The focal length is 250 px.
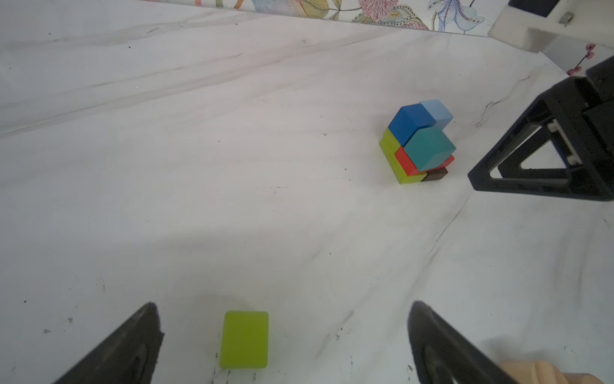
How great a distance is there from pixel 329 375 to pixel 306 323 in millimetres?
36

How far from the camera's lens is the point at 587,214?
36.3 cm

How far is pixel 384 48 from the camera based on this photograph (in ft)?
1.556

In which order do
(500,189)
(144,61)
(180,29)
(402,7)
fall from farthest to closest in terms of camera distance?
1. (402,7)
2. (180,29)
3. (144,61)
4. (500,189)

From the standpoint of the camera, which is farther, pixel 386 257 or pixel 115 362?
pixel 386 257

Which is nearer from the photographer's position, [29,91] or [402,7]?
[29,91]

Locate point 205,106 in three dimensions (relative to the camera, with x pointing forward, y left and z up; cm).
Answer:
(29.8, 12.6, 9.9)

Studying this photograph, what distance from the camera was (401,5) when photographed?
1.810ft

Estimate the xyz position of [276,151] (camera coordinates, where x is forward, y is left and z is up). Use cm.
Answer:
(29.0, 3.7, 4.5)

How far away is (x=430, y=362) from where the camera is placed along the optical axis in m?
0.091

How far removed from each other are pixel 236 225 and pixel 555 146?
23.9 centimetres

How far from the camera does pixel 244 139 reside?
0.287 meters

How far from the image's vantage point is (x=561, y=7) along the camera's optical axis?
0.171m

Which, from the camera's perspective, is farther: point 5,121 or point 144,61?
point 144,61

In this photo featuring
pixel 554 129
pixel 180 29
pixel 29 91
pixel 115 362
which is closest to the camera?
pixel 115 362

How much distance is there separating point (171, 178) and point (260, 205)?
92 millimetres

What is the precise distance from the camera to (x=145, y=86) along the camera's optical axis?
11.41 inches

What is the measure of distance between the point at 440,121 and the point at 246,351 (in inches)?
11.07

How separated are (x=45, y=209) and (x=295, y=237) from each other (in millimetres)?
216

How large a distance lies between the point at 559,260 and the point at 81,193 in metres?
0.493

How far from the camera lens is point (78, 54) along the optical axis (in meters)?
0.288

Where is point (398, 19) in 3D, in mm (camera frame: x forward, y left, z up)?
(574, -206, 368)

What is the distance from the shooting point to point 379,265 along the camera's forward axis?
25.3cm
